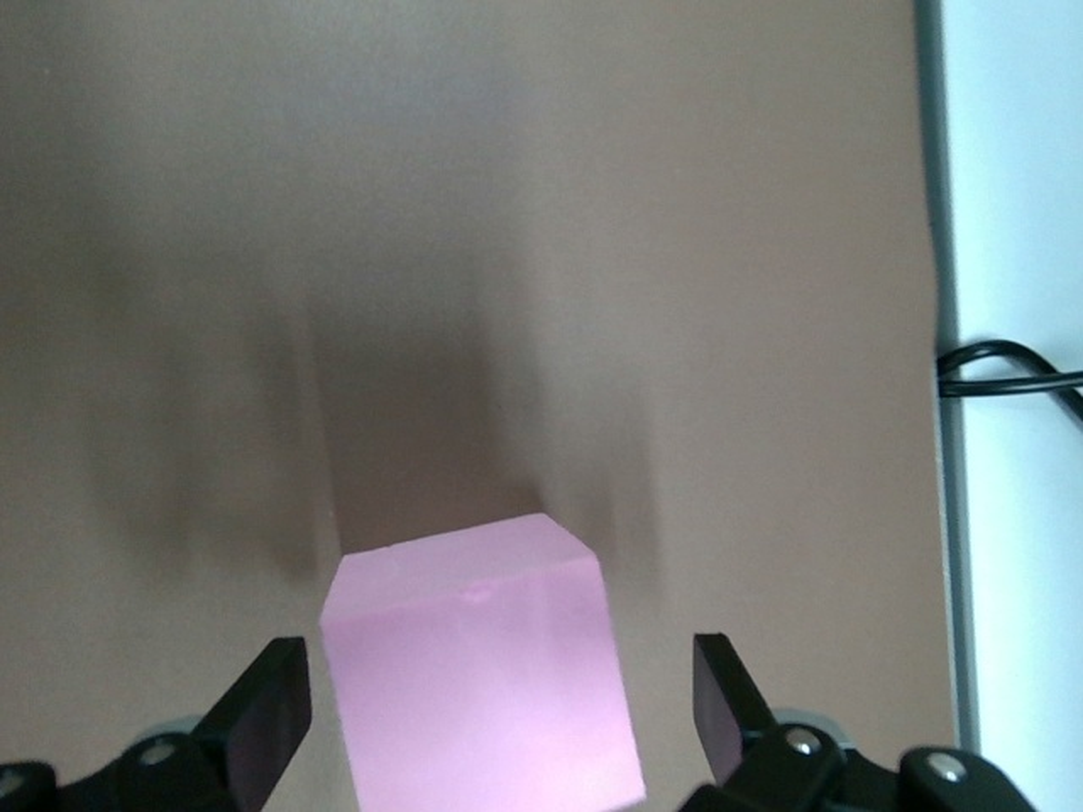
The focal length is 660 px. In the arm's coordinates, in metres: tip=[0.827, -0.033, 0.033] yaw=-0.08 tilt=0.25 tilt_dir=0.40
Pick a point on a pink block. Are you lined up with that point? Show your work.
Pink block: pixel (481, 677)
Going straight down, the gripper lands at: (502, 646)
Gap right in the image ≈ -0.008 m
Gap up in the image ≈ 0.002 m
Image right, in the arm's axes = (cos(yaw), sin(yaw)) = (cos(-0.08), sin(-0.08)) = (0.997, -0.080)
Image up, in the arm's axes = (-sin(yaw), cos(yaw)) = (0.080, 0.997)
Move = gap right × image right + gap up × image up = -0.008 × (0.997, -0.080) + 0.002 × (0.080, 0.997) = (-0.008, 0.003) m
Goal = tip + move = (0.827, -0.033) + (-0.008, 0.003) = (0.819, -0.030) m
Distance to move = √((-0.008)² + 0.003²) = 0.009 m
Lined up (within 0.02 m)? 0.009 < 0.02, so yes
